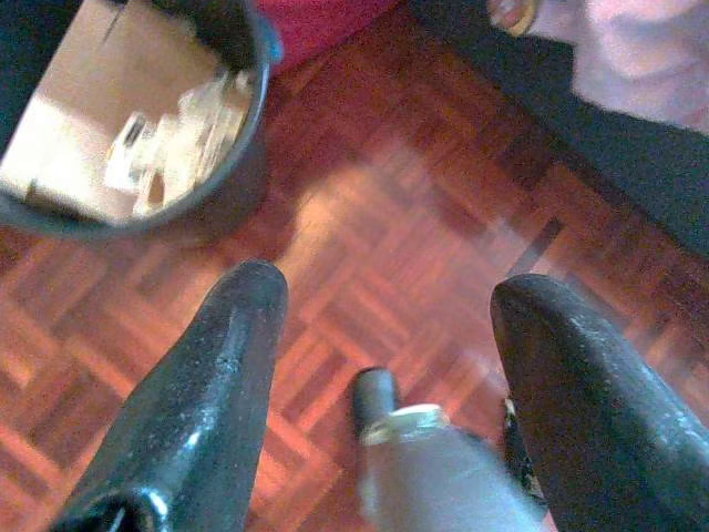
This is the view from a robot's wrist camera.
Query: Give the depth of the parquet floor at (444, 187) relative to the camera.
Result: 0.682 meters
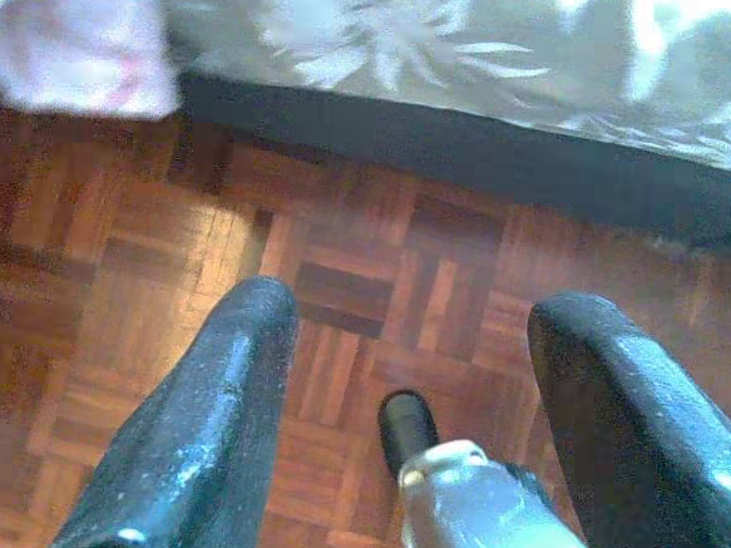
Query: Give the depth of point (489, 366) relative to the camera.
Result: 0.680 meters
